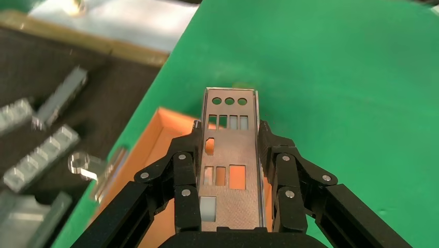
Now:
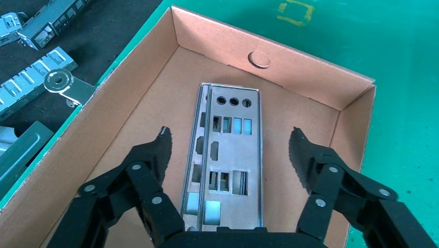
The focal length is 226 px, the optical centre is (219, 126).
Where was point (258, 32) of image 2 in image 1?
hidden
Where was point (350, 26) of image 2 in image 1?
[278, 101]
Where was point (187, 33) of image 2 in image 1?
[170, 121]
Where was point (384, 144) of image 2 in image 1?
hidden
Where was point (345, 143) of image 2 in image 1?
hidden
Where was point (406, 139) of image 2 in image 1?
hidden
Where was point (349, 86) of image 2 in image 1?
hidden
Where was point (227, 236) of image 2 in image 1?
on the gripper
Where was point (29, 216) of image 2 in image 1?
out of view
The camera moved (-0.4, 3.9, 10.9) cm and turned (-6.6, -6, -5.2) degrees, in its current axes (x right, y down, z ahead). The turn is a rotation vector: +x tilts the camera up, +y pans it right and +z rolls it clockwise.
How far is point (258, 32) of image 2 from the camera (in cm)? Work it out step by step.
Match in image 1: hidden, so can't triangulate
Estimated depth ≈ 24.8 cm
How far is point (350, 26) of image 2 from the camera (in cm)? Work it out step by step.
Match in image 1: (278, 101)
Lens distortion: small
With the camera's turn undone = (278, 101) rotated by (6.6, 6, 5.2) degrees = (309, 80)
Disparity in y = 80 − 26 = 54 px
Pixels from centre = 80 − 126 = -46 px
Depth = (focal length × move down − pixels from centre × move ahead) / disparity = (226 × 3.9 − (-46) × 10.9) / 54 = (881.4 − (-501.4)) / 54 = 1382.8 / 54 = 25.6 cm
